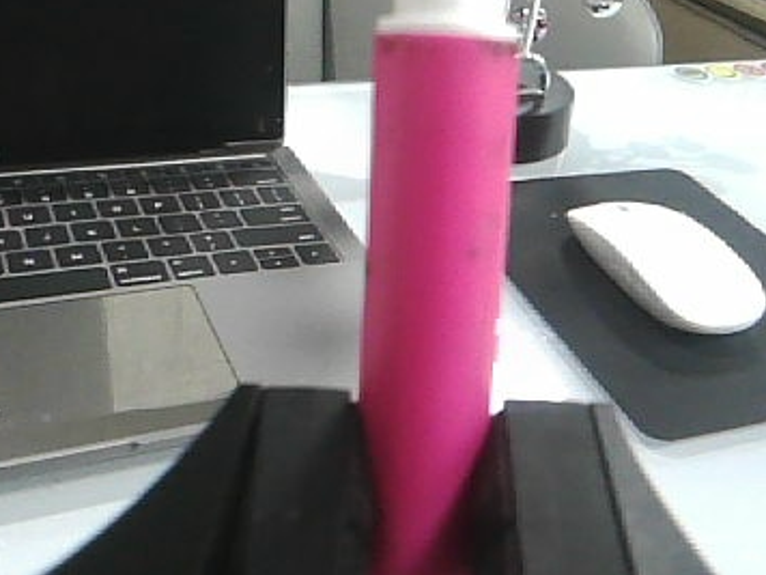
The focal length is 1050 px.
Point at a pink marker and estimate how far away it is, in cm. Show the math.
Position in the image: (446, 41)
Edge pixels: (360, 385), (489, 391)
Size in the image = sqrt((489 - 360)**2 + (391 - 385)**2) = 129 px
Actual size ~ 1.3 cm
Depth = focal length * actual size / size in the image = 1050 * 1.3 / 129 = 10.6 cm
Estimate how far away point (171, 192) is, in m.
0.504
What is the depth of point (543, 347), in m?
0.456
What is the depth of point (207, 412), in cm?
37.6
